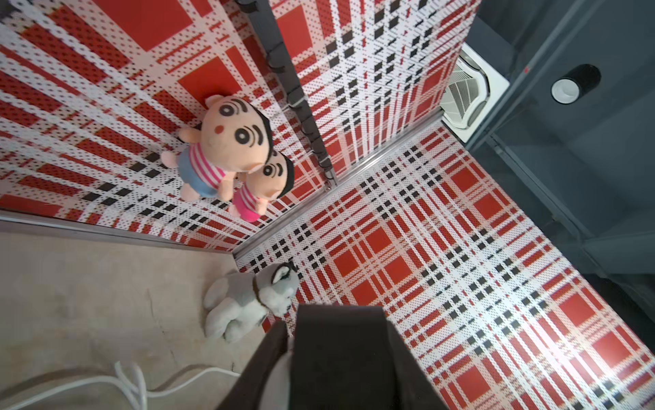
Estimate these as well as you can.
Question: what is distance of point <158, 246> to the camera
Answer: around 557 mm

Question: From the camera, how far is point <107, 31>?
Answer: around 261 mm

Question: depth check: point <531, 307> vs point <306, 67>, which is farther
Answer: point <531, 307>

Question: So how far away from us is point <390, 113> in this picture?
Answer: around 725 mm

Question: Is point <150, 201> nearer to the camera than point <445, 244>, or the other way round?
Answer: point <150, 201>

